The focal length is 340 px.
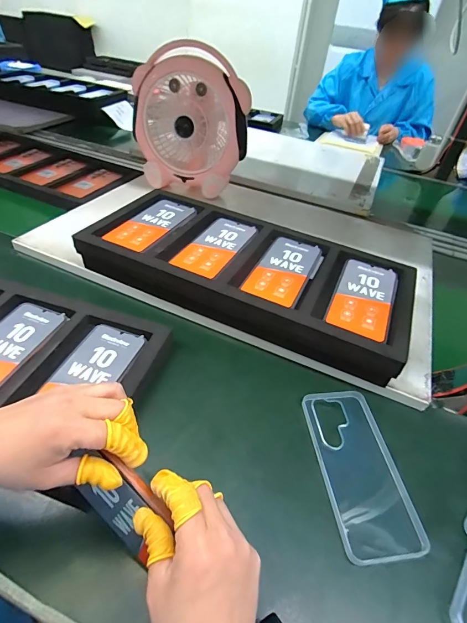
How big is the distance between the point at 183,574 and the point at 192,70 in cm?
79.9

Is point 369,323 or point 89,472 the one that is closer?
point 89,472

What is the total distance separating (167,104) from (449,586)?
0.881 m

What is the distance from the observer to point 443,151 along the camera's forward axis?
107.2cm

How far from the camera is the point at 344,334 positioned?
41.0 centimetres

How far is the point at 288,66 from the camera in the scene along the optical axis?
238.4 cm

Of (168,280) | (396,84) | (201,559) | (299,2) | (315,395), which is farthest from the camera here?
(299,2)

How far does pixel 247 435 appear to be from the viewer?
0.390 metres

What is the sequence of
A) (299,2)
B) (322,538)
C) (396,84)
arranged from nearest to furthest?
(322,538) → (396,84) → (299,2)

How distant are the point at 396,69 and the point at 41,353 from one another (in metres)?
1.625

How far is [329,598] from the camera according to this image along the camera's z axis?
11.40 inches

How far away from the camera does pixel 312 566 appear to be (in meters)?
0.306

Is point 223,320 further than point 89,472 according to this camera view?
Yes

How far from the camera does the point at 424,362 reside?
1.533 feet

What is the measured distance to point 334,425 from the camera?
15.61 inches

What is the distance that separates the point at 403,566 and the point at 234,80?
787 millimetres

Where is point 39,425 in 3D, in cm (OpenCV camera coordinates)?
(-12.8, 7.6, 22.5)

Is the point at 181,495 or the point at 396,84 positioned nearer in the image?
the point at 181,495

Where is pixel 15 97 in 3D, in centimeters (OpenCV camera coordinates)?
(-75.8, -74.2, 117.8)

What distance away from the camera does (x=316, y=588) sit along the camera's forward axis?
0.294 metres

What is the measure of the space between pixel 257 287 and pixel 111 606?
0.393 m

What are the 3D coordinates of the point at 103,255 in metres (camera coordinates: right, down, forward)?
(-0.195, -0.083, 0.508)

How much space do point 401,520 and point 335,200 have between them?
72.4cm
